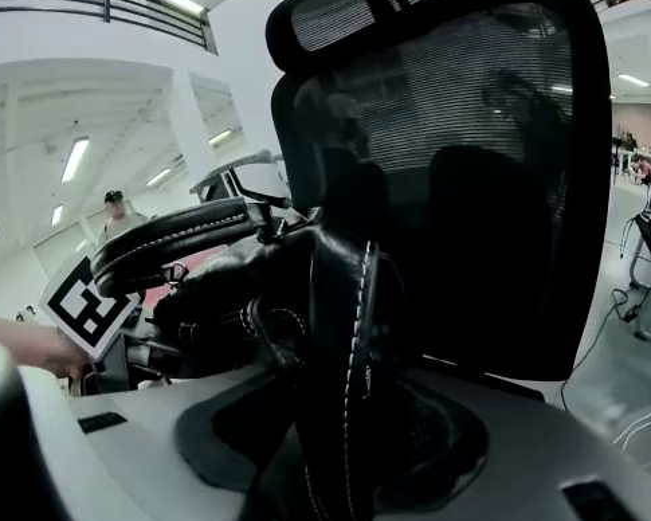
Seen from the camera, the spot at pixel column 377, row 172 lies at a depth of 25.6 centimetres.
Seen from the camera, the spot at pixel column 204, row 153 lies at a depth of 169.3 centimetres.
Seen from the camera, the spot at pixel column 239, row 167 lies at a depth of 133.0 centimetres.
Seen from the camera, the spot at pixel column 338, row 122 lies at a depth of 27.0 centimetres.
Seen from the camera, the spot at pixel column 469, row 108 lies at a depth of 16.2 centimetres.
